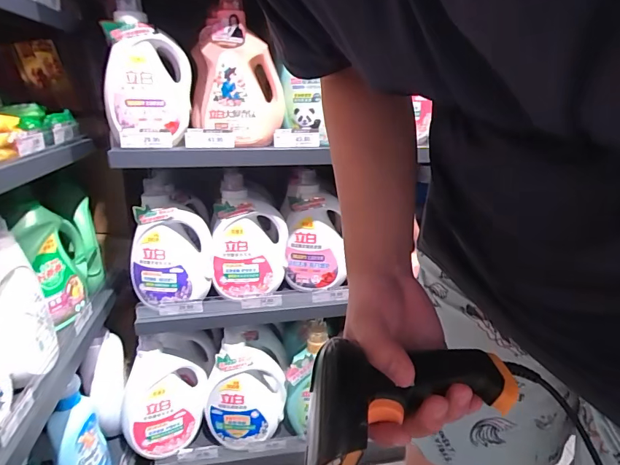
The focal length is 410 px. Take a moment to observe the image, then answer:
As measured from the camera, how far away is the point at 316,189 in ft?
3.48

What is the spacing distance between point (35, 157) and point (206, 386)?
2.368ft

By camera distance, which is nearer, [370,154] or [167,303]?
[370,154]

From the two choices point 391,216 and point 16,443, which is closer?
point 391,216

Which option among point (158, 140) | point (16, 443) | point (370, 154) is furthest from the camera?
point (158, 140)

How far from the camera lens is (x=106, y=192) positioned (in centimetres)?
117.7

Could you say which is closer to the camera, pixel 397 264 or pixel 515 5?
pixel 515 5

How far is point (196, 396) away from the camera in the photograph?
1110mm

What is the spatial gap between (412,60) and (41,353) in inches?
32.02

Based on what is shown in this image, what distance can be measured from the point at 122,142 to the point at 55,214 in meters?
0.26

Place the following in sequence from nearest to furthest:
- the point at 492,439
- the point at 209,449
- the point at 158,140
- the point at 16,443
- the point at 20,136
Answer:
the point at 492,439 → the point at 16,443 → the point at 20,136 → the point at 158,140 → the point at 209,449

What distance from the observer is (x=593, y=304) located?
30.1 centimetres

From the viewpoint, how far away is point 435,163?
38.3 centimetres

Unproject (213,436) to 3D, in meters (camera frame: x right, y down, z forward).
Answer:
(-0.257, 0.545, 1.094)

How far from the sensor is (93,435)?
90.8 centimetres

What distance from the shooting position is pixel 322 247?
1046mm

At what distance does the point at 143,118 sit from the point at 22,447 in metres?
0.63

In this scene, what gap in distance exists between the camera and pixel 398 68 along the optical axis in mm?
272

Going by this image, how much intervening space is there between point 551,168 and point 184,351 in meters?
1.07

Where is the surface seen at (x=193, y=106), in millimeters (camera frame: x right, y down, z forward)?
(-275, -299, 970)

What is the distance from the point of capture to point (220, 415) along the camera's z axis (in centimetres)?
106.2

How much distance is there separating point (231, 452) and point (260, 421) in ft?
0.36

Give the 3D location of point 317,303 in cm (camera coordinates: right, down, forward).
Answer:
(2.0, 18.2, 104.9)
